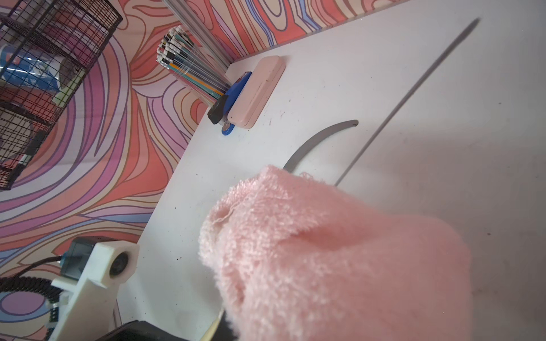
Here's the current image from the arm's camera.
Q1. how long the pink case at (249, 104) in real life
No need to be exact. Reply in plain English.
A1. Around 17 cm long.

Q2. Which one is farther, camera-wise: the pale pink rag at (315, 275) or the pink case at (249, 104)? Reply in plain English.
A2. It would be the pink case.

